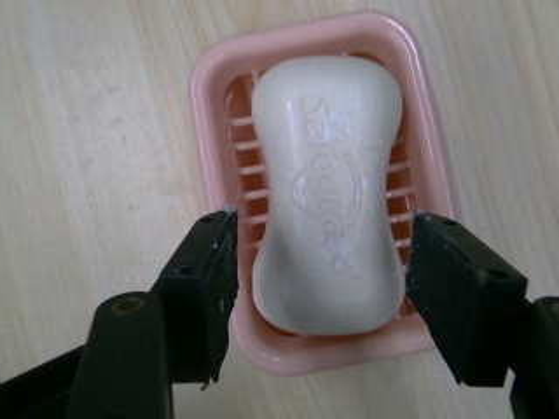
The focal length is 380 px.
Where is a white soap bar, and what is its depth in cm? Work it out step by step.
Location: (329, 278)
Endpoints: (327, 56), (329, 334)
Size in the image = sqrt((329 - 327)^2 + (334 - 56)^2) = 278 px
Real size ≈ 8.8 cm
Distance = focal length * real size / size in the image = 380 * 8.8 / 278 = 12.0 cm
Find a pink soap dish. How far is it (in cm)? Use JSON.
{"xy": [367, 35], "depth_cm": 13.4}
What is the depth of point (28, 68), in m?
0.169
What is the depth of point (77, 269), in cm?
16.6
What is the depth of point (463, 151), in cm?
16.4
